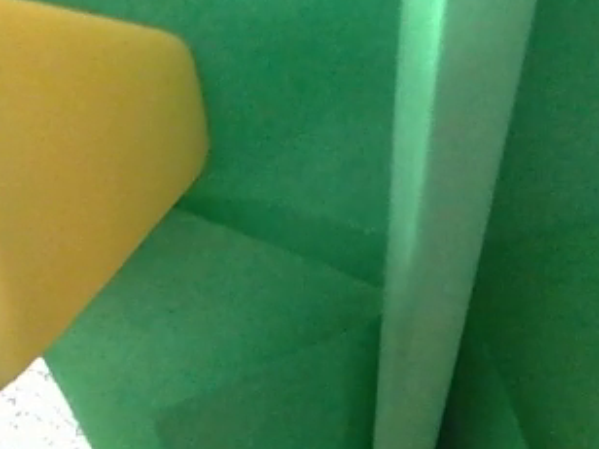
Judging from the image, how far is the point at (80, 444) from the point at (298, 251), in inches?
About 2.7 inches
Between the point at (74, 376) and the point at (104, 109), how far is it, in inches?
About 1.6 inches
How far back from the lens is the point at (298, 251), in inches?
About 3.6 inches
Which one is deeper in the image, the point at (74, 376) or the point at (80, 444)?
The point at (80, 444)
From the camera, how far is the point at (458, 444), in inches?
About 3.2 inches
